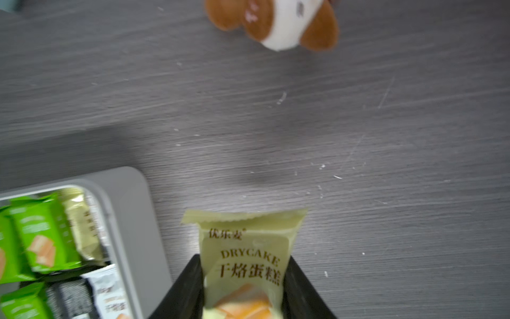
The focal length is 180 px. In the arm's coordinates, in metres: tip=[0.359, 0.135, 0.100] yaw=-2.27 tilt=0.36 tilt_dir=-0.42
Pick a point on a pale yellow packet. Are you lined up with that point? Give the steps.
Pale yellow packet: at (247, 243)
Spot straight below the gripper: (249, 262)
Offset right in the image ≈ 0.000 m
Offset up in the image ≈ 0.021 m
Image right, in the arm's axes = (cos(yaw), sin(yaw)) = (cos(-2.27), sin(-2.27)) = (-0.644, -0.765)
Image up, in the arm's axes = (-sin(yaw), cos(yaw)) = (0.765, -0.644)
Move = offset right * image right + offset up * image up = 0.000 * (-0.644, -0.765) + 0.021 * (0.765, -0.644) = (0.016, -0.014) m
New position = tip + move = (0.359, 0.135) + (0.016, -0.014) = (0.375, 0.121) m
Length of the move = sqrt(0.016^2 + (-0.014)^2) = 0.021 m
Lined up (within 0.02 m)? 0.021 >= 0.02, so no
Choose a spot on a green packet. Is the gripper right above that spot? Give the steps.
Green packet: at (41, 223)
Spot straight below the gripper: (249, 262)
Offset right in the image ≈ -0.199 m
Offset up in the image ≈ -0.013 m, after correcting for the viewing angle (in raw pixels, the point is above the landing spot)
Image right, in the arm's axes = (cos(yaw), sin(yaw)) = (cos(-2.27), sin(-2.27)) = (-0.644, -0.765)
Image up, in the arm's axes = (-sin(yaw), cos(yaw)) = (0.765, -0.644)
Move = offset right * image right + offset up * image up = -0.199 * (-0.644, -0.765) + (-0.013) * (0.765, -0.644) = (0.118, 0.161) m
New position = tip + move = (0.359, 0.135) + (0.118, 0.161) = (0.477, 0.296) m
Length of the move = sqrt(0.118^2 + 0.161^2) = 0.200 m
Lined up (within 0.02 m)? 0.200 >= 0.02, so no
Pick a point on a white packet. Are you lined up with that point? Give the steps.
White packet: at (110, 300)
Spot straight below the gripper: (249, 262)
Offset right in the image ≈ -0.142 m
Offset up in the image ≈ -0.088 m
Image right, in the arm's axes = (cos(yaw), sin(yaw)) = (cos(-2.27), sin(-2.27)) = (-0.644, -0.765)
Image up, in the arm's axes = (-sin(yaw), cos(yaw)) = (0.765, -0.644)
Move = offset right * image right + offset up * image up = -0.142 * (-0.644, -0.765) + (-0.088) * (0.765, -0.644) = (0.024, 0.165) m
New position = tip + move = (0.359, 0.135) + (0.024, 0.165) = (0.383, 0.300) m
Length of the move = sqrt(0.024^2 + 0.165^2) = 0.167 m
Lined up (within 0.02 m)? 0.167 >= 0.02, so no
